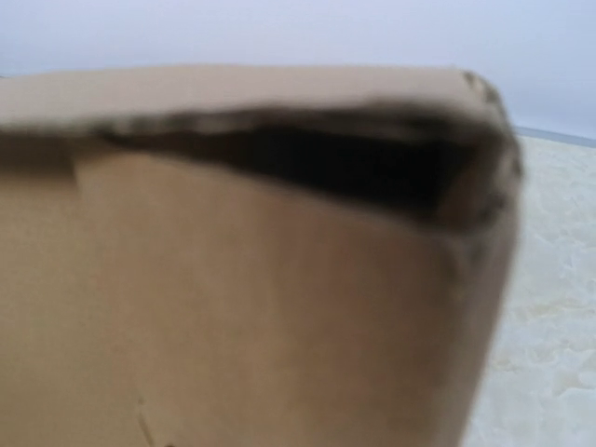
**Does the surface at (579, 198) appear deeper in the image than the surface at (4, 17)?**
no

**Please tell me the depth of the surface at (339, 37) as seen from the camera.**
about 0.467 m

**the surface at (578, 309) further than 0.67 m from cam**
no

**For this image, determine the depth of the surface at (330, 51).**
about 0.481 m

